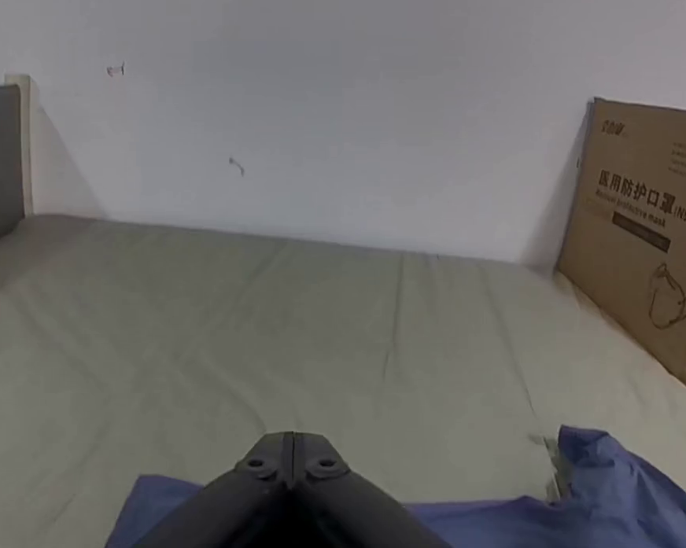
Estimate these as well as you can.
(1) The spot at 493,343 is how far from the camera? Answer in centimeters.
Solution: About 75.7 centimeters from the camera.
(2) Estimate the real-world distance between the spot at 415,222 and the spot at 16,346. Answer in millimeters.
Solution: Looks like 951 millimeters.
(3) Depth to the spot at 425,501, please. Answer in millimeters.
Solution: Roughly 421 millimeters from the viewpoint.
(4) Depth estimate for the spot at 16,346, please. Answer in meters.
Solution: Approximately 0.510 meters.
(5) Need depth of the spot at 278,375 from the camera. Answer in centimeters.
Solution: About 58.4 centimeters.
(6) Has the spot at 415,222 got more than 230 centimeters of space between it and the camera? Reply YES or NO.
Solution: NO
